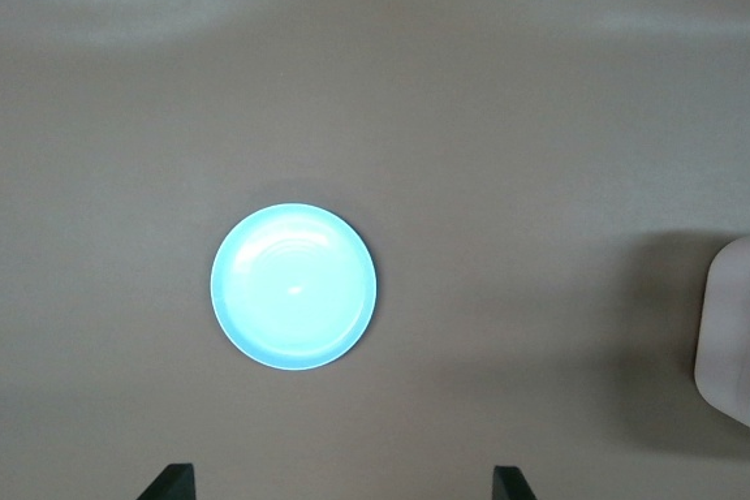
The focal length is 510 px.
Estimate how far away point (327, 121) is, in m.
0.563
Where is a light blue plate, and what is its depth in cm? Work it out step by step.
Position in the image: (294, 279)
Edges: (293, 203), (293, 369)
Apparent span = 369 - 203 = 166 px
Physical span ~ 18.6 cm
Distance = focal length * physical span / apparent span = 510 * 18.6 / 166 = 57.1 cm
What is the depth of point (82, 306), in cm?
59.0
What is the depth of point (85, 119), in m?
0.571
